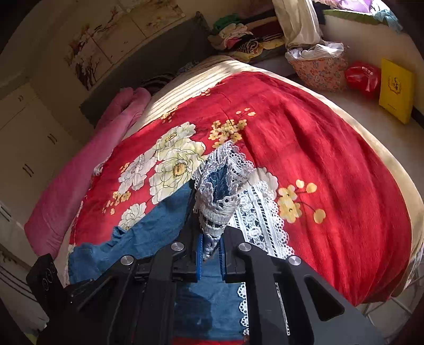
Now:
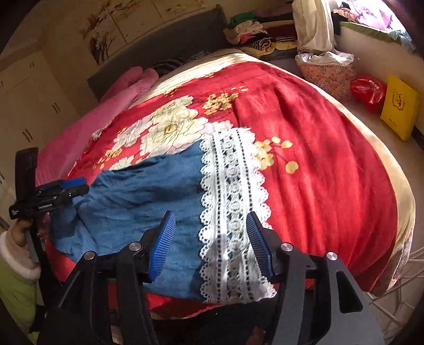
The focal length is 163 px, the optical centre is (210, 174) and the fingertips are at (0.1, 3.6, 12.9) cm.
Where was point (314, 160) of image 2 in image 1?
[339, 204]
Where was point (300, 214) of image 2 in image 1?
[329, 263]
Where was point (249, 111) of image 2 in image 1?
[265, 146]
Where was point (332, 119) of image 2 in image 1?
[352, 147]
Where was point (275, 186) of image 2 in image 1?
[305, 240]
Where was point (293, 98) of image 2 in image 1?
[308, 124]
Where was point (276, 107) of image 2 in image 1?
[292, 137]
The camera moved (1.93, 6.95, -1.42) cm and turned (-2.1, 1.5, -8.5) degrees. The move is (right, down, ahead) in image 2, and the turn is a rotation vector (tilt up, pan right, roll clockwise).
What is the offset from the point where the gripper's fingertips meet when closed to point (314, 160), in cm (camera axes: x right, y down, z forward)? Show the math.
In image 1: (339, 204)
Lens distortion: too large to triangulate
Depth ≈ 16.6 cm
Right of the camera ≈ 12.4 cm
Down from the camera ≈ -1.7 cm
Offset = (right, down, depth) - fingertips = (12.4, -1.7, 16.6) - (0.1, 3.6, 12.9) = (12.3, -5.3, 3.7) cm
Would the fingertips close on that exact spot? no
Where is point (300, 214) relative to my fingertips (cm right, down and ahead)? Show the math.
In image 1: (329, 263)
Lens distortion: too large to triangulate
Depth ≈ 14.2 cm
Right of the camera ≈ 9.1 cm
Down from the camera ≈ 3.9 cm
Offset = (right, down, depth) - fingertips = (9.1, 3.9, 14.2) - (0.1, 3.6, 12.9) = (9.0, 0.3, 1.3) cm
Would the fingertips close on that exact spot? no
